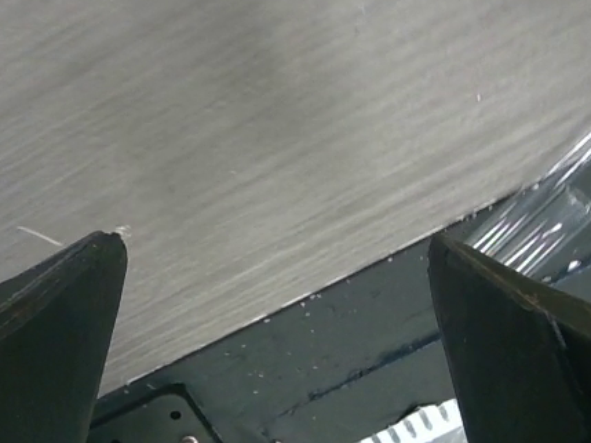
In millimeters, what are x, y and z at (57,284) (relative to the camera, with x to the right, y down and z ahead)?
(-46, 12, 105)

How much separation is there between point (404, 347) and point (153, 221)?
0.163 m

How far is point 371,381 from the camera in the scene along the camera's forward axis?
330mm

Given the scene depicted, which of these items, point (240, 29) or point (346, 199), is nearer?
point (240, 29)

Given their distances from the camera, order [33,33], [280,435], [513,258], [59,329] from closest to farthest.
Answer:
[59,329], [33,33], [513,258], [280,435]

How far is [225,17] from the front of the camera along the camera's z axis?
0.830 ft

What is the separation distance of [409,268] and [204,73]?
0.154 metres

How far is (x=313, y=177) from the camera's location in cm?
28.5

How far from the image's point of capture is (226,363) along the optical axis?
1.048ft

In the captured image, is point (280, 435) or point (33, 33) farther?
point (280, 435)

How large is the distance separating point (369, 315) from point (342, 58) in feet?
0.477

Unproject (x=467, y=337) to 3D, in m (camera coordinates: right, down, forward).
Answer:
(0.038, 0.025, 0.122)

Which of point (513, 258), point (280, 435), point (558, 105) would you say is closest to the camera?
point (558, 105)

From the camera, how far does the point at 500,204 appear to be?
0.300m

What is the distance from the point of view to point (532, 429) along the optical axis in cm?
9.3

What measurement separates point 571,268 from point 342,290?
13.4 centimetres

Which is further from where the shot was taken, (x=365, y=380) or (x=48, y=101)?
(x=365, y=380)

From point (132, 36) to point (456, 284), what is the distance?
0.198m

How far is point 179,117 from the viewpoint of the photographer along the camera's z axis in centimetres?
26.8

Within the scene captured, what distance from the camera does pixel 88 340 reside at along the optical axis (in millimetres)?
123

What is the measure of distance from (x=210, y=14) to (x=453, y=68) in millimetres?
125

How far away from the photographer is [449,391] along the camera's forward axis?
0.338 metres

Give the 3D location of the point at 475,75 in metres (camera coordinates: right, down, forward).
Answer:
(0.093, -0.075, 0.273)
